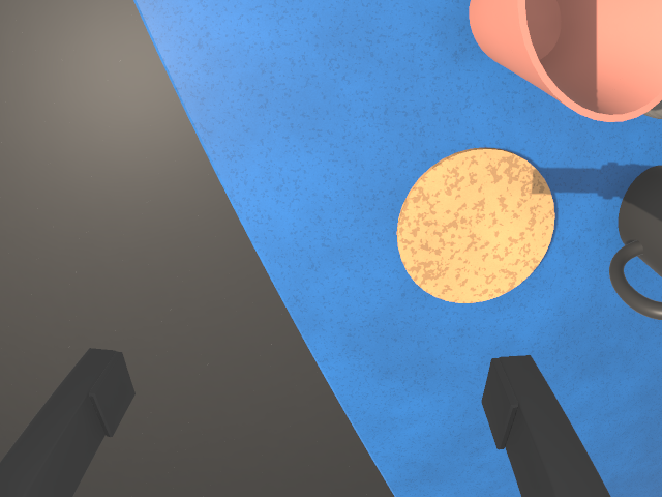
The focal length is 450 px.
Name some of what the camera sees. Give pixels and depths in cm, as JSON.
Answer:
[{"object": "coaster", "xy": [475, 225], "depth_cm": 26.4}, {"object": "cup", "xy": [588, 50], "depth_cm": 19.0}]

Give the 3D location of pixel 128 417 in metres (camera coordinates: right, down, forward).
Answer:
(-0.782, 0.656, 1.541)

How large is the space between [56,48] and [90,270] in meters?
0.668

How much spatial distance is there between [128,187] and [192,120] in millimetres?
1029

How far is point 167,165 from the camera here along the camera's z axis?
1120 mm

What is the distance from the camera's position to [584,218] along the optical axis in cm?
26.9

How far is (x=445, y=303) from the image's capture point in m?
0.294

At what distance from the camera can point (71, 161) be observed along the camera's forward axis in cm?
109.9

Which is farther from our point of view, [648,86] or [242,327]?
[242,327]

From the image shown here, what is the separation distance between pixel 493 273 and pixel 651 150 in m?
0.142

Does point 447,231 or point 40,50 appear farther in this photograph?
point 40,50

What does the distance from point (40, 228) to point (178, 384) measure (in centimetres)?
70.1

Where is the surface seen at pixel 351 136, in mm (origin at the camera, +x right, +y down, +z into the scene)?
(11, -62, 243)

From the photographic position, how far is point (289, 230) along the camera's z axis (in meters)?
0.267

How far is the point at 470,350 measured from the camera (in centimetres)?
31.3

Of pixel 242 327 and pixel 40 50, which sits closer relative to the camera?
pixel 40 50

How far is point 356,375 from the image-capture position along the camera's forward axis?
1.048 ft

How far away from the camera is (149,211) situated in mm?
1176
